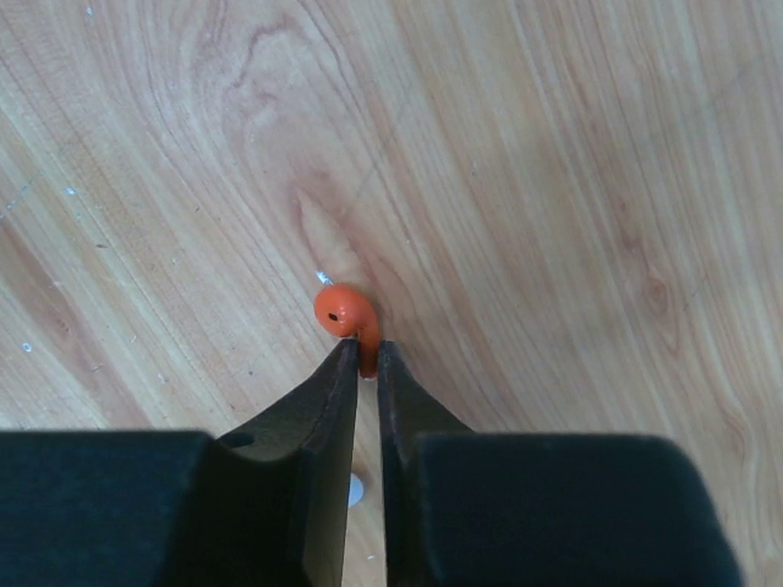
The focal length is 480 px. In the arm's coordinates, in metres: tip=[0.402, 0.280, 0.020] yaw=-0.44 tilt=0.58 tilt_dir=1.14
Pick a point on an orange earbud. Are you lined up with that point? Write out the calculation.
Orange earbud: pixel (344, 311)
Where the gripper would land: (367, 348)
Gap right in the picture: about -0.006 m
Gap up in the picture: about 0.015 m
Picture right, in the arm's axes = (cos(yaw), sin(yaw)) = (cos(-0.44), sin(-0.44)) = (0.905, -0.426)
Picture up, in the arm's axes = (-sin(yaw), cos(yaw)) = (0.426, 0.905)
Move = gap right * picture right + gap up * picture up = -0.006 * (0.905, -0.426) + 0.015 * (0.426, 0.905) = (0.001, 0.016) m
Target = tip + move = (0.402, 0.280) + (0.001, 0.016) = (0.403, 0.296) m
Distance to move = sqrt(0.001^2 + 0.016^2) = 0.016 m
Lined up (within 0.02 m)? 0.016 < 0.02, so yes
